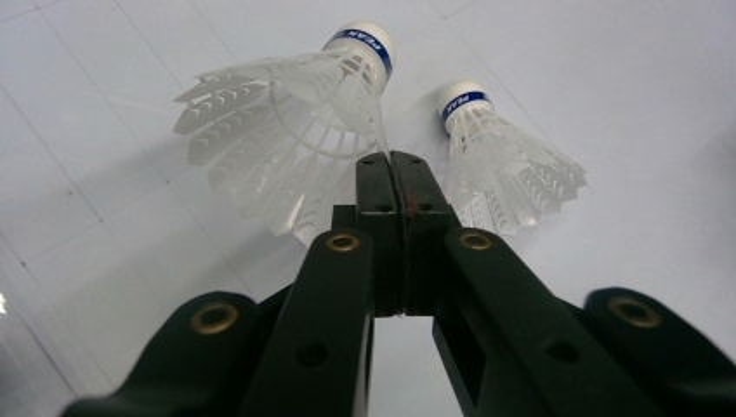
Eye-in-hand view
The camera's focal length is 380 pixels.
Of the point at 683,33 and the point at 514,218, which lies nearer to the camera?
(A) the point at 514,218 (B) the point at 683,33
Answer: A
How far back from the lens is the point at 695,191?
(A) 23.6 centimeters (B) 46.5 centimeters
Answer: A
Which would the camera see as farther away: the point at 446,301 or the point at 584,287?
(A) the point at 446,301 (B) the point at 584,287
Answer: B
Could you estimate how far the point at 105,178 is from the camera?
(A) 16.0 centimeters (B) 31.2 centimeters (C) 8.2 centimeters
Answer: A
Could you estimate how far the point at 690,303 is from the camera?
(A) 21.3 centimeters (B) 12.3 centimeters (C) 37.1 centimeters
Answer: A
